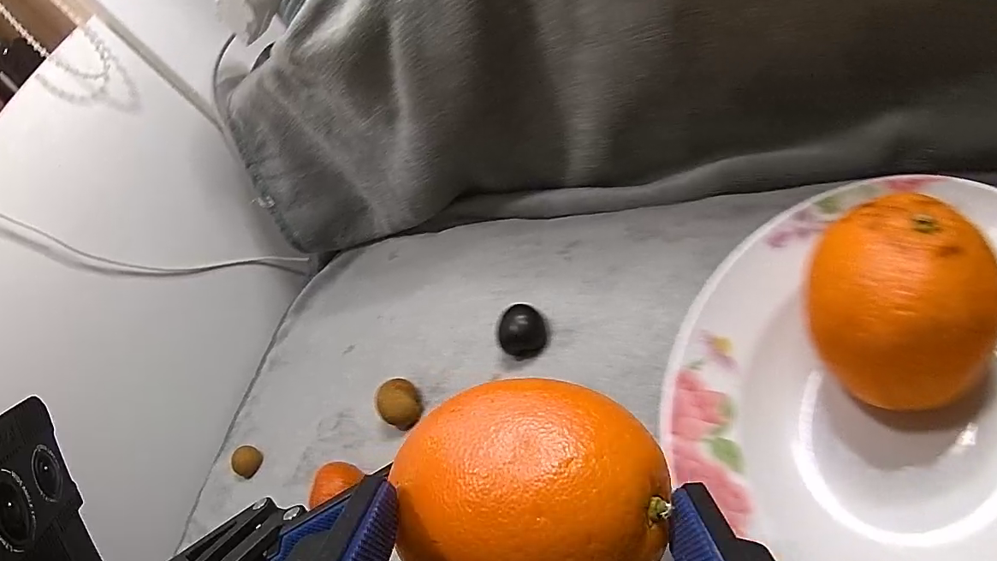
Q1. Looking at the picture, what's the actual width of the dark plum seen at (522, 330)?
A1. 1.1 in

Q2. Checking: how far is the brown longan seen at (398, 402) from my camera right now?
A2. 11.7 in

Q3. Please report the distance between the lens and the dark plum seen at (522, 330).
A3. 10.6 in

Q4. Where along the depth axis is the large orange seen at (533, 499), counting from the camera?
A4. 4.2 in

